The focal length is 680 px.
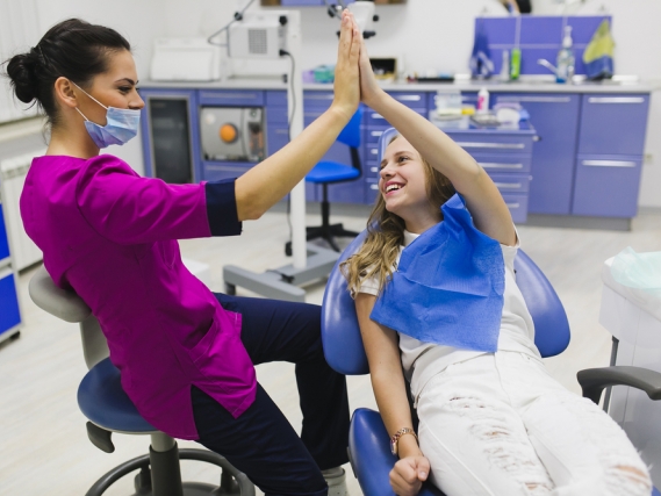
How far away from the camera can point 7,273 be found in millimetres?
2897

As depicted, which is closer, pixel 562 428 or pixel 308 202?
pixel 562 428

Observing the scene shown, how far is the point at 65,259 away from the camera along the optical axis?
1.28 meters

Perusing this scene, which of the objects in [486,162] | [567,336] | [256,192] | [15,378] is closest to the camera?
[256,192]

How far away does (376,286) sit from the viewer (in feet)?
5.13

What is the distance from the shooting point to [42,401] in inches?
100

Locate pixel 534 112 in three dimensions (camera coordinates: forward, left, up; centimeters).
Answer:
(449, -135, 90)

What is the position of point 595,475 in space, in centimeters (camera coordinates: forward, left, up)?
(113, -44, -38)

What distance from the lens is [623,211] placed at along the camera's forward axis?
4496mm

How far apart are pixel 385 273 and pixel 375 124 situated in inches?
128

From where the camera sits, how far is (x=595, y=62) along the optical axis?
4620 mm

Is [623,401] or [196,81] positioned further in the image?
[196,81]

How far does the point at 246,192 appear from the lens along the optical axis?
1205 mm

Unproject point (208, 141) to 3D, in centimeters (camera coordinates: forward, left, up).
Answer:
(508, 92, 80)

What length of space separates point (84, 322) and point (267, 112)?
3569mm

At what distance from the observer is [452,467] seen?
127 cm

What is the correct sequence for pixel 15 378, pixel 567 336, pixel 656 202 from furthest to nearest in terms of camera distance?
pixel 656 202 → pixel 15 378 → pixel 567 336

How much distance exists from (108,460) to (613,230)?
12.0 feet

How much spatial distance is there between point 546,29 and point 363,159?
158cm

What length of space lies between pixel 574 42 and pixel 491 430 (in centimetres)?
417

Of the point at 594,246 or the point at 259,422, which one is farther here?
the point at 594,246

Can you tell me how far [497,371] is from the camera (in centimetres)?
141

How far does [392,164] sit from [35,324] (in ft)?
7.33
